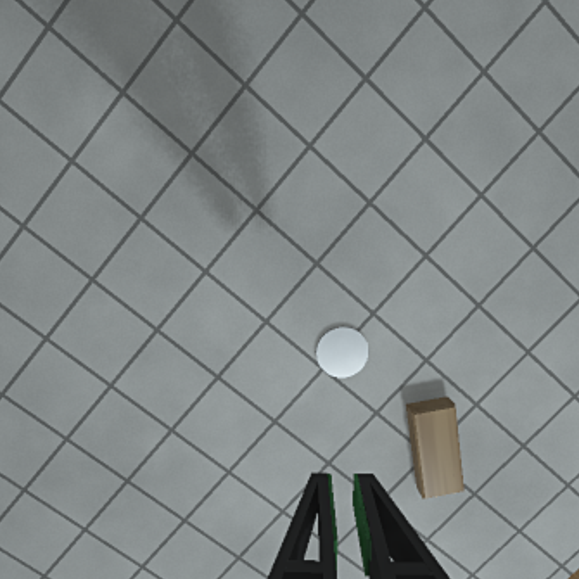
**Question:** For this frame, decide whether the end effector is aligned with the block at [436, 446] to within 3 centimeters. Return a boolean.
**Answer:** False

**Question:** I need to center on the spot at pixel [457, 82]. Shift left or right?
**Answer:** right

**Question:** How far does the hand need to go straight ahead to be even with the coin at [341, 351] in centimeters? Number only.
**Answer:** 7.1

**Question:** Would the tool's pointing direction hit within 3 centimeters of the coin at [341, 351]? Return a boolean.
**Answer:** True

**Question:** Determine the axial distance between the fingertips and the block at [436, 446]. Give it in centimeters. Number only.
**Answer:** 6.5

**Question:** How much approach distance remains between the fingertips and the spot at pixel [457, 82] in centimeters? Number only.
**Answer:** 7.7

